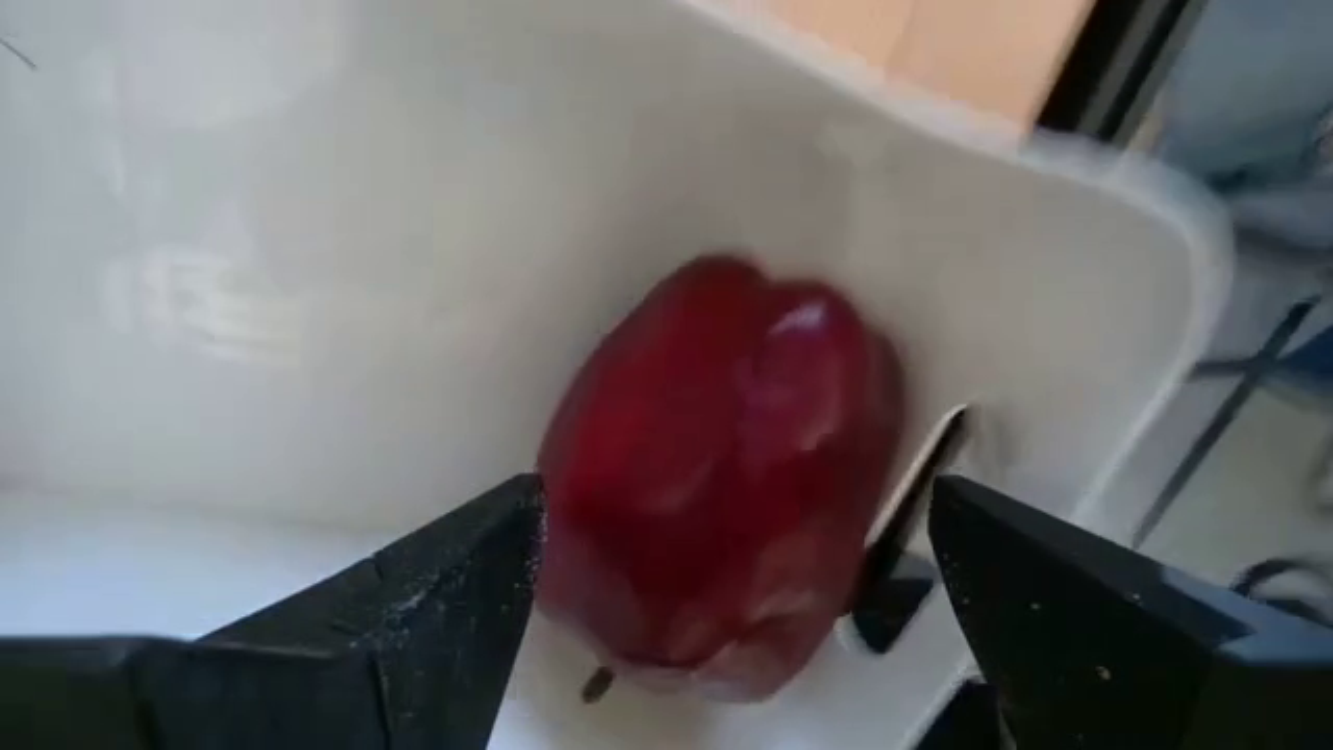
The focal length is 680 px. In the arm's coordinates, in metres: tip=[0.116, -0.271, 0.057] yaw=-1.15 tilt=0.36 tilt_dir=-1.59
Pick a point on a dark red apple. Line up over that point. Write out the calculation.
Dark red apple: at (721, 490)
Going straight down, the gripper lands at: (716, 470)
Error right in the image ~ 0.001 m
Error up in the image ~ -0.004 m
Image right, in the arm's axes = (cos(yaw), sin(yaw)) = (cos(-1.15), sin(-1.15)) = (0.408, -0.913)
Image up, in the arm's axes = (-sin(yaw), cos(yaw)) = (0.913, 0.408)
Move = error right * image right + error up * image up = 0.001 * (0.408, -0.913) + (-0.004) * (0.913, 0.408) = (-0.003, -0.003) m
Target = tip + move = (0.116, -0.271) + (-0.003, -0.003) = (0.113, -0.274) m
Length of the move = sqrt((-0.003)**2 + (-0.003)**2) = 0.004 m
Lined up before moving (within 0.02 m)? 0.004 < 0.02, so yes
